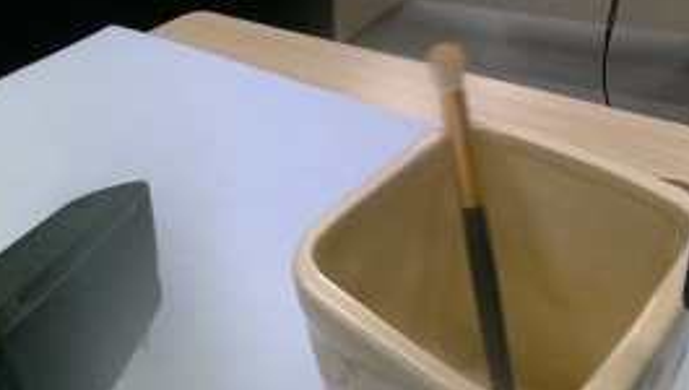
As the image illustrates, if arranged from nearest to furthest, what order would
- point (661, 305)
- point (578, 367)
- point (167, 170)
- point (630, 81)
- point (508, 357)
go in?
point (661, 305) < point (508, 357) < point (578, 367) < point (167, 170) < point (630, 81)

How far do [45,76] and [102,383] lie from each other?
1.698 ft

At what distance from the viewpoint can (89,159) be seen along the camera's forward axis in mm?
398

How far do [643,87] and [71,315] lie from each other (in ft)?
5.31

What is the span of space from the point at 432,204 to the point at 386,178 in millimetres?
28

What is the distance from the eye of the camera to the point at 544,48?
5.478ft

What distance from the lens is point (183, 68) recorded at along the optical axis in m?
0.49

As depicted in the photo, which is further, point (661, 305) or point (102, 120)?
point (102, 120)

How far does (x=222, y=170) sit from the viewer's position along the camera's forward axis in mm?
366

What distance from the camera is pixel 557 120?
15.33 inches

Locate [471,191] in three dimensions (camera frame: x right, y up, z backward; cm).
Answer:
(3.8, 0.1, -16.6)

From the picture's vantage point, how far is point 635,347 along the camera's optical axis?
0.11 metres

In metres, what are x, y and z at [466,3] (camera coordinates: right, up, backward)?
(0.331, 0.517, -1.487)

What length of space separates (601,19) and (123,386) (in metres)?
1.35

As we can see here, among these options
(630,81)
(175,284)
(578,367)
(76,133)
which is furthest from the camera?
(630,81)

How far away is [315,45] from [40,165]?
26.0 centimetres

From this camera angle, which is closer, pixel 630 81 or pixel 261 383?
pixel 261 383

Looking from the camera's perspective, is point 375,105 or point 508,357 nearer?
point 508,357

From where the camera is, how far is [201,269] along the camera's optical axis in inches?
11.87

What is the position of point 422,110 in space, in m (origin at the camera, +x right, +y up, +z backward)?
(0.059, 0.064, -0.424)

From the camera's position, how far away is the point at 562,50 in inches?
64.38

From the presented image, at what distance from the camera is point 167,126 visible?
16.44 inches

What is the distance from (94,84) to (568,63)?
1.43 m
